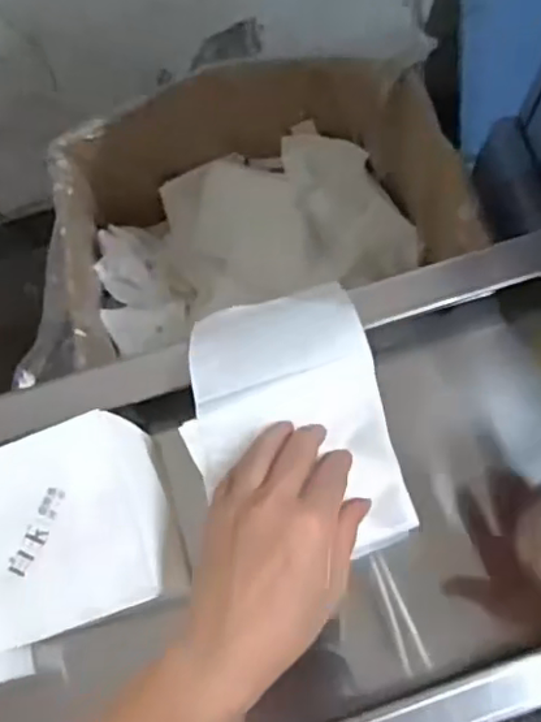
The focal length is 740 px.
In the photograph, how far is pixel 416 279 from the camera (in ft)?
2.071

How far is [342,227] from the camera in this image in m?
0.987

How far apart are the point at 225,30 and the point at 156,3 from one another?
129 mm

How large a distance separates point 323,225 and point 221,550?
683 mm

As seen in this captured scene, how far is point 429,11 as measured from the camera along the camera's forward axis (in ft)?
4.470

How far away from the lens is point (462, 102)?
4.685ft

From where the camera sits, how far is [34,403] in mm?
515

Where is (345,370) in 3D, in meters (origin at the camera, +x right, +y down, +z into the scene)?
(0.049, 0.008, 0.475)

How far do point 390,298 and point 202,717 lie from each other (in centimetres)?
39.1

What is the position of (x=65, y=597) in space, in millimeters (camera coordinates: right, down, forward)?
(-117, 138, 421)

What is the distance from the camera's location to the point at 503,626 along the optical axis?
0.661 meters

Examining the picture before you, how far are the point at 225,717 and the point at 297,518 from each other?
10.3 centimetres

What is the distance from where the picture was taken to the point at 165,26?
126.5 cm

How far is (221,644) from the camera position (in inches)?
13.93

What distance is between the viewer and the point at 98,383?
1.666 ft

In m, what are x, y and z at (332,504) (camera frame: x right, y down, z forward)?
(0.034, 0.079, 0.391)
